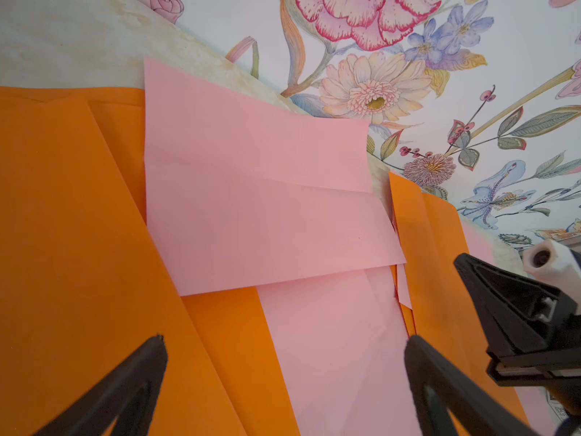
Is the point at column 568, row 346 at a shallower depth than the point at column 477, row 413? no
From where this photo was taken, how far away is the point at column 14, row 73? 6.5 in
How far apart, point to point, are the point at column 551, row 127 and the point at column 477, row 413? 18.1 in
